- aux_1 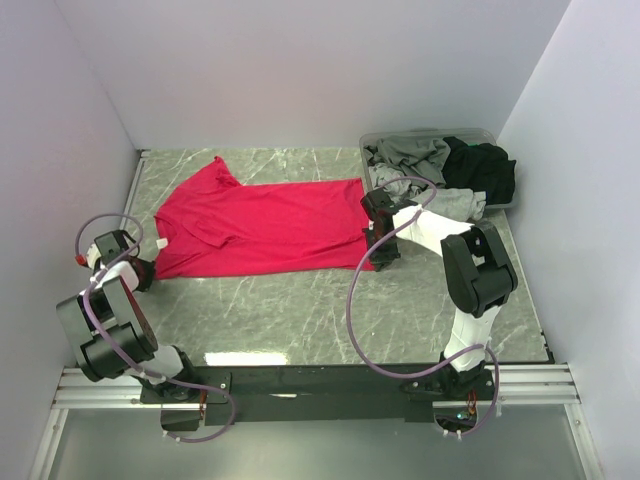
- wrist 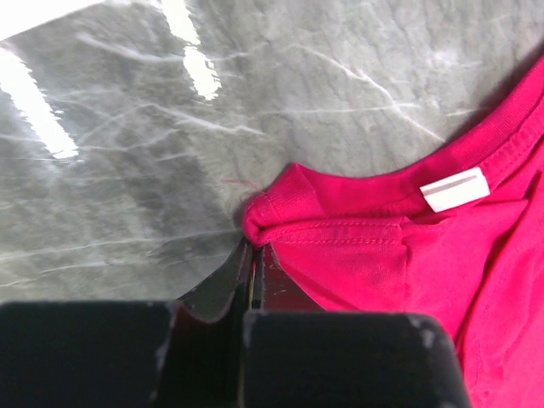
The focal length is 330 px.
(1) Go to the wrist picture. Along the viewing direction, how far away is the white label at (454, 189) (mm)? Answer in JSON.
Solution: {"answer_mm": 162}
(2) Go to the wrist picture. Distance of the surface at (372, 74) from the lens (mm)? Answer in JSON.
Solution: {"answer_mm": 143}
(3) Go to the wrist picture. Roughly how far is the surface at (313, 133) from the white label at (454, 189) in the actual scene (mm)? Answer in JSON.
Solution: {"answer_mm": 78}
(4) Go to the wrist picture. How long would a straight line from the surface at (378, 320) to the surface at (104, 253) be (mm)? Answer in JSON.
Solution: {"answer_mm": 126}
